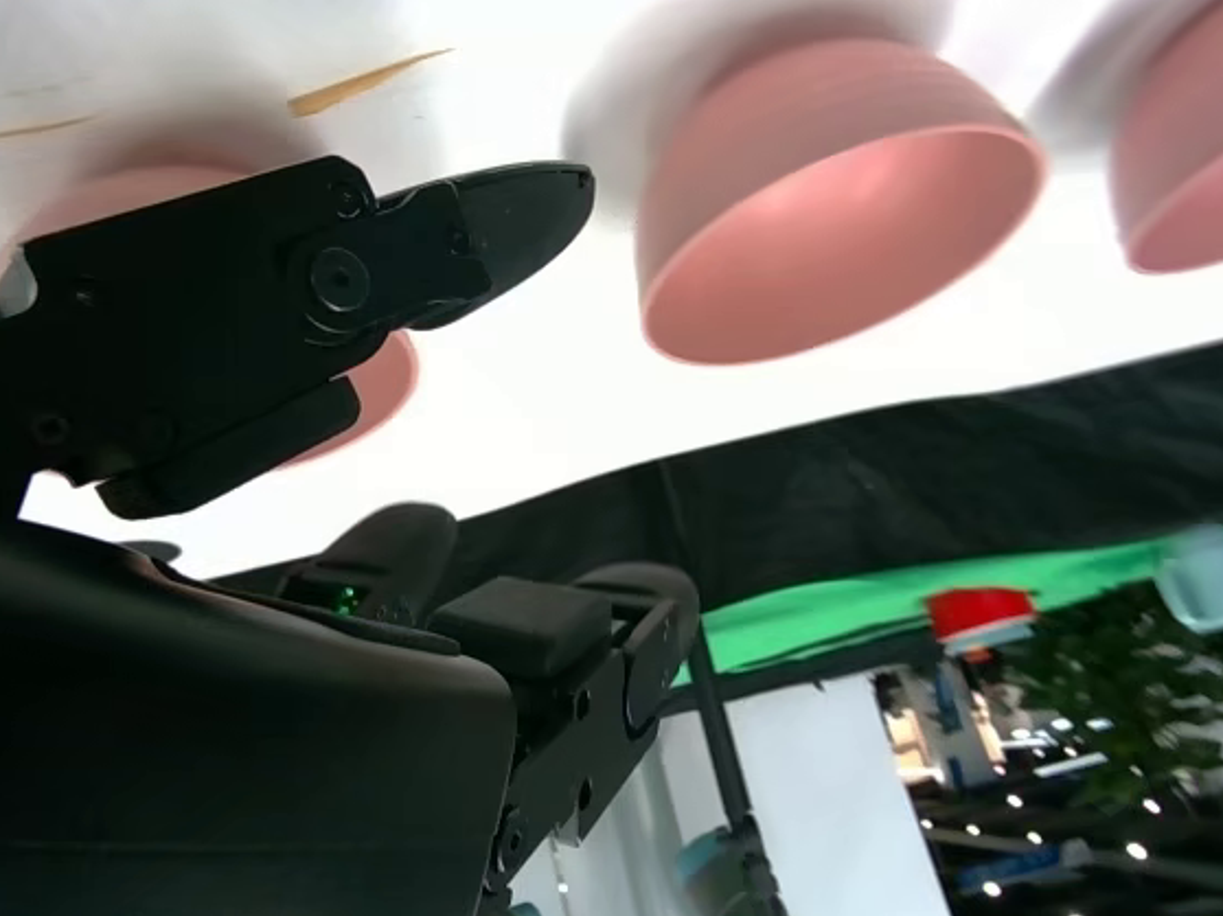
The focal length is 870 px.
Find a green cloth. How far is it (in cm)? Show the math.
Location: (807, 619)
Edge pixels: (710, 639), (1159, 550)
Apparent size = √((1159 − 710)² + (639 − 550)²) = 458 px
Real size ≈ 45.6 cm
Depth = focal length × real size ÷ apparent size = 870 × 45.6 ÷ 458 = 86.6 cm
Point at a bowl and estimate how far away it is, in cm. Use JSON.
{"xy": [847, 174], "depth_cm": 31.0}
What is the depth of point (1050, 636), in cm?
321.1
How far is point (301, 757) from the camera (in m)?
0.066
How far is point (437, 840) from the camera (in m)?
0.079
